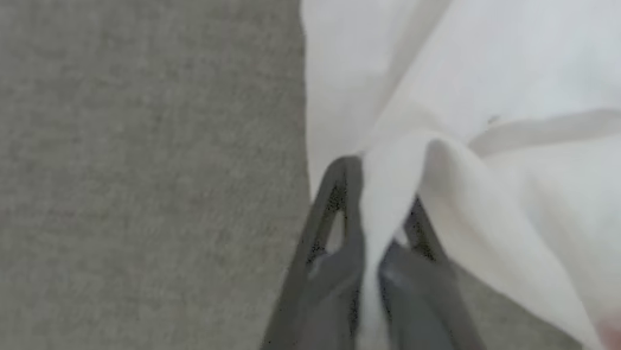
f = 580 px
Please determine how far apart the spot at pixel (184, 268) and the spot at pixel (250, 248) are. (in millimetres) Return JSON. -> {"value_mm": 14}
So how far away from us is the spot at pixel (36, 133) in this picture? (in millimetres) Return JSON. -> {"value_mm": 107}
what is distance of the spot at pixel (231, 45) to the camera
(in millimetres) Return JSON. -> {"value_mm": 102}
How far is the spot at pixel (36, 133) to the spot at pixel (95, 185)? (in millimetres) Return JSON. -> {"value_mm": 14}
